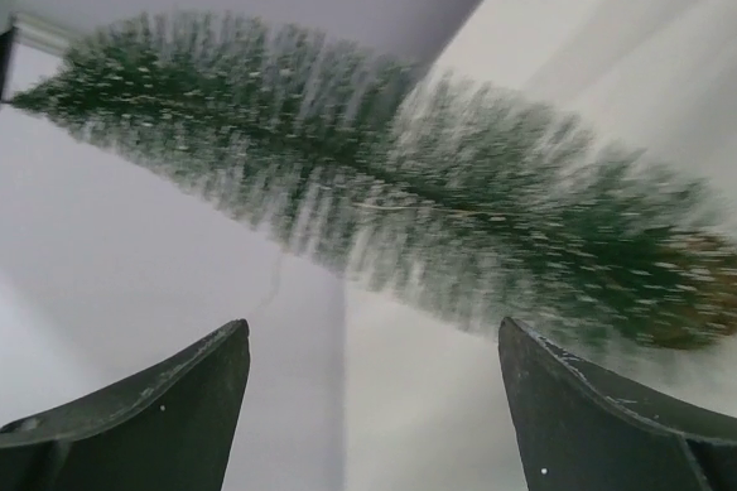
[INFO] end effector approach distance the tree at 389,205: 0.095 m
